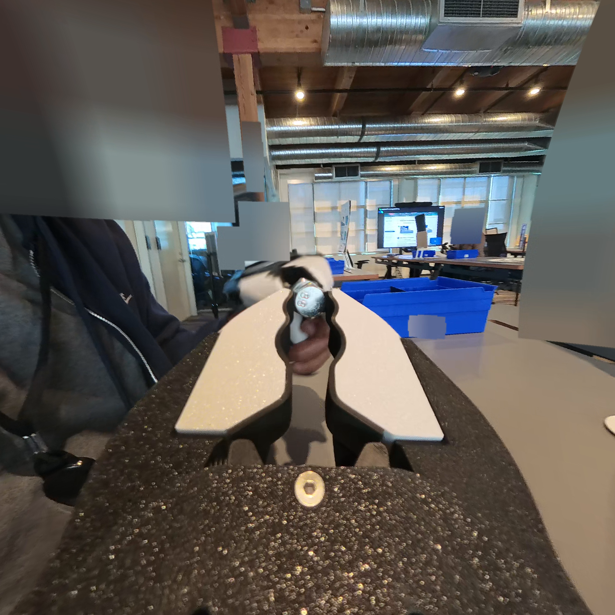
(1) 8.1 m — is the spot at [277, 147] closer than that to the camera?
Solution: Yep
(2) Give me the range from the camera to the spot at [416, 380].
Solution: Roughly 0.08 m
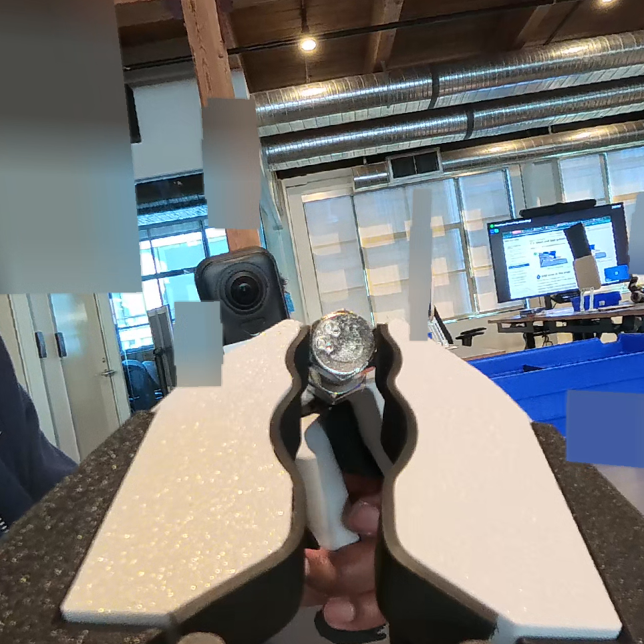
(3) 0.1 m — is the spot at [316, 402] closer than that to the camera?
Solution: Nope
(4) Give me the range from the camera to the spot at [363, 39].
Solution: Roughly 4.87 m
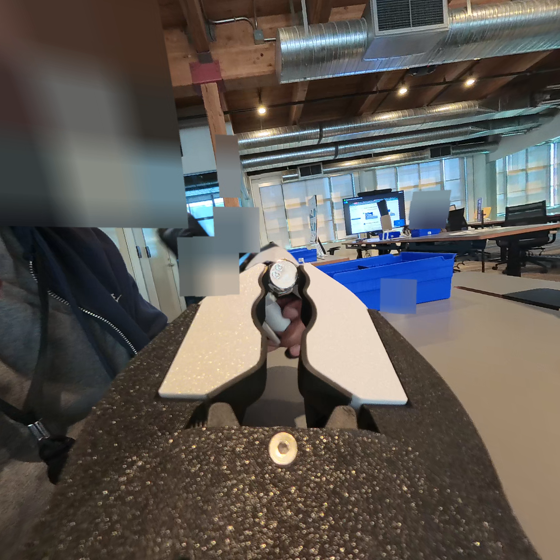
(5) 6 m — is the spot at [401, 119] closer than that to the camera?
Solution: Yep
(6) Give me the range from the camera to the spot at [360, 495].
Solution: Roughly 0.04 m
